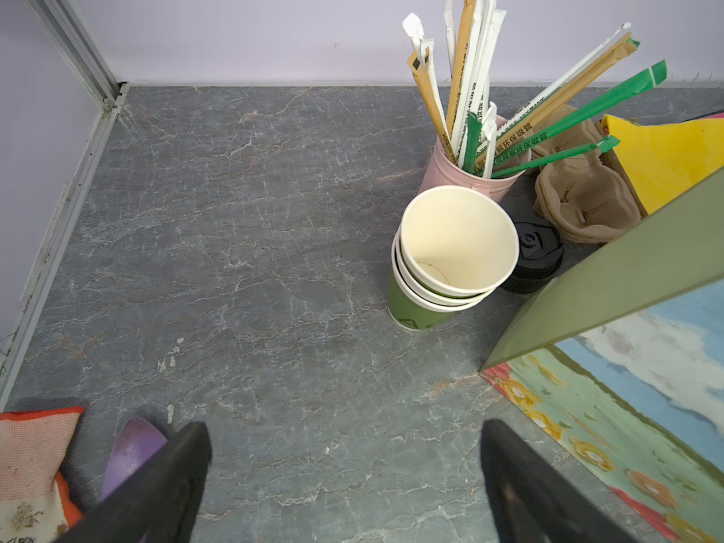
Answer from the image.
| L/R offset from the fingertips to the green-wrapped straw @ (645, 80) (centimetres) | right 24 |
| lateral correction for the pink bucket @ (443, 172) | right |
| forward reach from the gripper tips to the green-wrapped straw @ (645, 80) (centimetres) | 20 |
| gripper approach distance the pink bucket @ (443, 172) (centimetres) | 26 |
